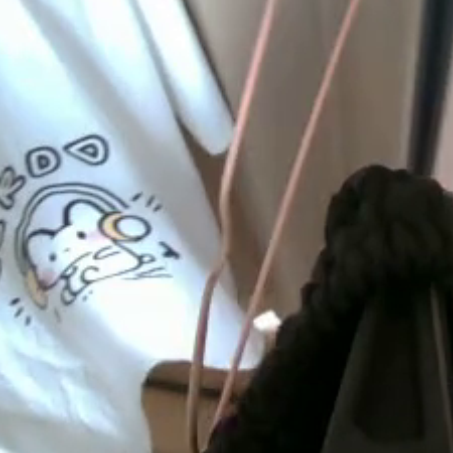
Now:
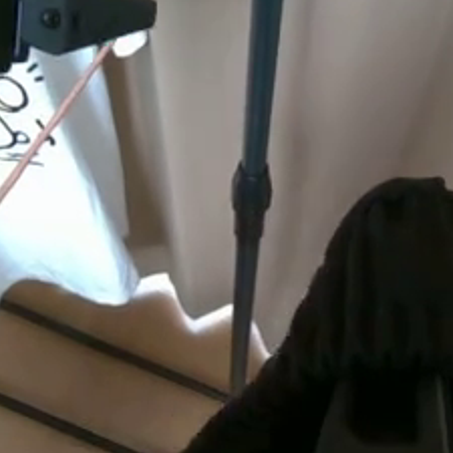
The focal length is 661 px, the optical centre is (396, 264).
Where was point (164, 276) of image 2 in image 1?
[270, 313]
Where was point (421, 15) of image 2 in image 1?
out of view
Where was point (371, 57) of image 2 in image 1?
out of view
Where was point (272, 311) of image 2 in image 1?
hidden
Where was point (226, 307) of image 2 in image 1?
hidden
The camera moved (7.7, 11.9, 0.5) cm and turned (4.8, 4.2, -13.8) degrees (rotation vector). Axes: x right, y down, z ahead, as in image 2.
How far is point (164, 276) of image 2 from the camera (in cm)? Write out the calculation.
Same point in image 1: (270, 313)
Lens distortion: small
Corrected for the turn = (270, 313) rotated by (-4.8, -4.2, 13.8) degrees = (203, 332)
Disparity in y = 332 - 276 = 56 px
Pixels from centre = 332 - 264 = 68 px
Depth = (focal length * move down - pixels from centre * move ahead) / disparity = (661 * 11.9 - 68 * 0.5) / 56 = (7865.9 - 34) / 56 = 7831.9 / 56 = 139.9 cm
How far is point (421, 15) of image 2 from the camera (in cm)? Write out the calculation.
Same point in image 1: out of view, so can't triangulate
Estimated depth: about 66.5 cm
